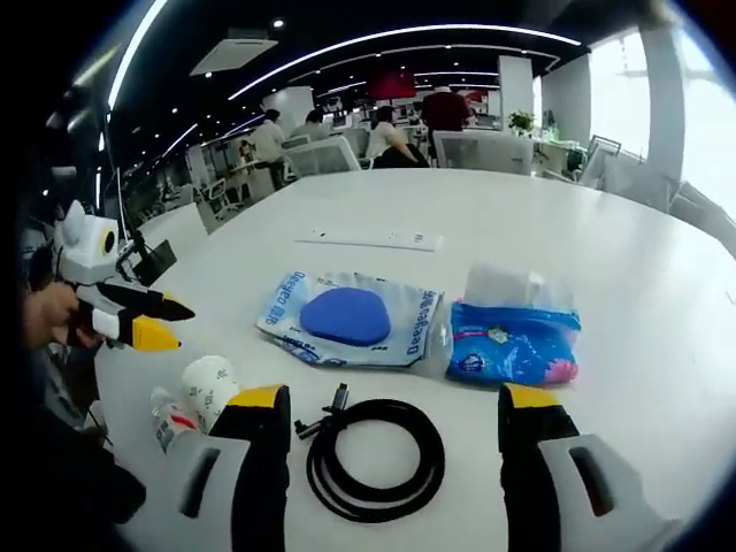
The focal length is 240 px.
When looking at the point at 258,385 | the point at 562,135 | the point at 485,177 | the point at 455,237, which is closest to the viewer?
the point at 258,385

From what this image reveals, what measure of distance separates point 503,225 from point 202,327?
0.591 meters

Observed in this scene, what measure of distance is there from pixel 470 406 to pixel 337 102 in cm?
403.7

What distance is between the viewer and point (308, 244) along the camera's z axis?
0.481 meters

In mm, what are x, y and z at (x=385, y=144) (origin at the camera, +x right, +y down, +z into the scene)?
(-31, -1576, 2492)

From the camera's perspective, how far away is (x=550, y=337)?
0.195m

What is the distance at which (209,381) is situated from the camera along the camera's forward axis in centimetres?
16.4

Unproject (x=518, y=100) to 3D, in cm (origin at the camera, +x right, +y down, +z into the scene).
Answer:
(261.4, -365.0, 338.0)

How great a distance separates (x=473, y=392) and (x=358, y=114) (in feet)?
12.918

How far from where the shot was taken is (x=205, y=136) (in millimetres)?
3512

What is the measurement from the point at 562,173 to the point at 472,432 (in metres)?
3.088

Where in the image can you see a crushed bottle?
[169,420]

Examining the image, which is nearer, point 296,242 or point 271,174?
point 296,242

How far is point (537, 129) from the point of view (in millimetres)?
2544

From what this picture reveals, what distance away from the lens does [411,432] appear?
0.588 feet

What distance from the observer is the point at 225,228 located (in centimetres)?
69.4

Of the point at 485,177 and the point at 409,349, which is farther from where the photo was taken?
the point at 485,177

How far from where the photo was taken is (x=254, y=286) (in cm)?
38.3
